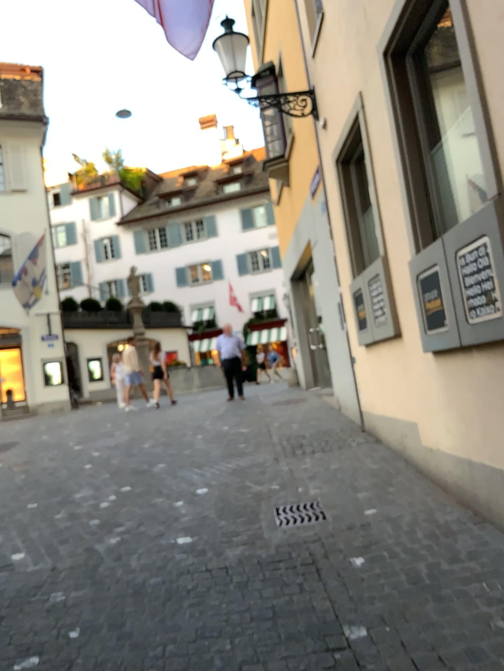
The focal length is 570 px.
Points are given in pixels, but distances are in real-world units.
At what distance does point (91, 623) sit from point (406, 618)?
1555mm

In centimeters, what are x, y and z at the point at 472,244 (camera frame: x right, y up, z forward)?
(124, 47, 319)

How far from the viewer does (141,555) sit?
3.69m

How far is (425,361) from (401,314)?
53 centimetres

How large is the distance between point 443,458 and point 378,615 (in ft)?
5.74

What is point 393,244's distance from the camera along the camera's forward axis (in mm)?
4680

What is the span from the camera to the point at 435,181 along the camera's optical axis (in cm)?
413

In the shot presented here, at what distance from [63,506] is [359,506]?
2498 millimetres

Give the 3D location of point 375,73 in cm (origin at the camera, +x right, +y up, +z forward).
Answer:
(98, 200, 446)

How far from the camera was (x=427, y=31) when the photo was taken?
4.01m

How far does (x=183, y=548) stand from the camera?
12.4 feet

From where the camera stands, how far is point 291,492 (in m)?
4.84

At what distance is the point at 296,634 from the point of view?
8.69 ft

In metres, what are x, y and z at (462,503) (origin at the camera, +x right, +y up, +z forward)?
(1.47, -1.22, 3.96)

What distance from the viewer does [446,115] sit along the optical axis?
162 inches

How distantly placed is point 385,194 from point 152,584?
337 centimetres

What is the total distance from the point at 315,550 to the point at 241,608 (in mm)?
796

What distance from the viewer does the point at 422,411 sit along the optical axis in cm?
459
